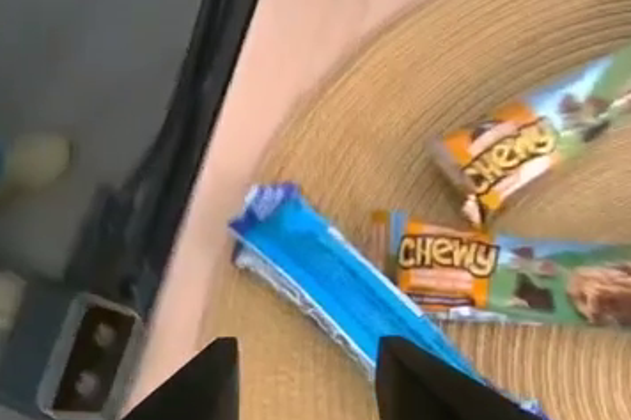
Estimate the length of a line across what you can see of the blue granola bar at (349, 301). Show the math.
Real size ≈ 3.0 cm
Edge pixels: (322, 330), (379, 272)
Apparent size = √((379 − 322)² + (330 − 272)²) = 81 px
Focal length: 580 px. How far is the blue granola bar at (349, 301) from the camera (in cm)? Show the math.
Distance = focal length × real size / apparent size = 580 × 3.0 / 81 = 21.5 cm
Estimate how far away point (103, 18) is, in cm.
29.6
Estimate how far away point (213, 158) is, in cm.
25.9
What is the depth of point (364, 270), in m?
0.208
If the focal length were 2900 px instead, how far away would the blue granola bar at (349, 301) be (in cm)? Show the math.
Distance = focal length × real size / apparent size = 2900 × 3.0 / 81 = 107.4 cm
